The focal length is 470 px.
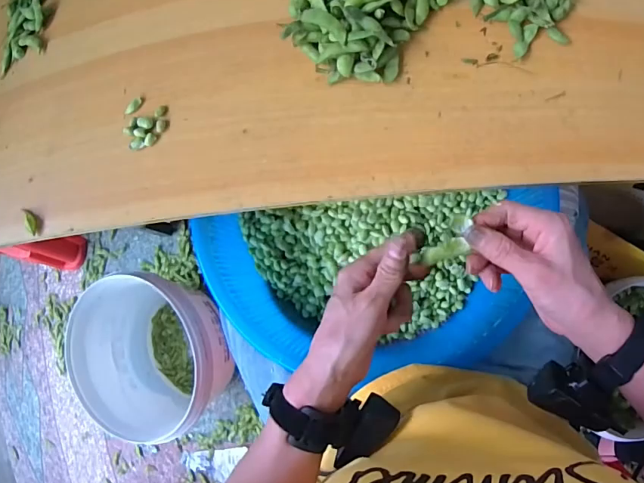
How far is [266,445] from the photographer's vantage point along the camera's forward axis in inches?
12.97

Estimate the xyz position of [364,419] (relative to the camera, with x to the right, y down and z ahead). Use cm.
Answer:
(2.8, 14.3, 35.6)

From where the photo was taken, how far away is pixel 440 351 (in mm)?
489

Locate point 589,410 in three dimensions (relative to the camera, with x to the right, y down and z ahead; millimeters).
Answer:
(192, 129, 286)

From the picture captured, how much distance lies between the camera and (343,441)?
359 millimetres

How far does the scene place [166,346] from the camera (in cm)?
109.5

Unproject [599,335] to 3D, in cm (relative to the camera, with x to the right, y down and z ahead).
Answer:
(18.6, 6.6, 27.1)

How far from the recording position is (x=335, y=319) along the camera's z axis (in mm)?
333

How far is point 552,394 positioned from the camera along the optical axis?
287 millimetres

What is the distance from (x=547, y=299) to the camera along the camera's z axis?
11.20 inches

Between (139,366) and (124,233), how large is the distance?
14.10 inches

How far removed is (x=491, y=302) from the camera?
52.7 centimetres

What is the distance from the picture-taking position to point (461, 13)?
37.5 cm
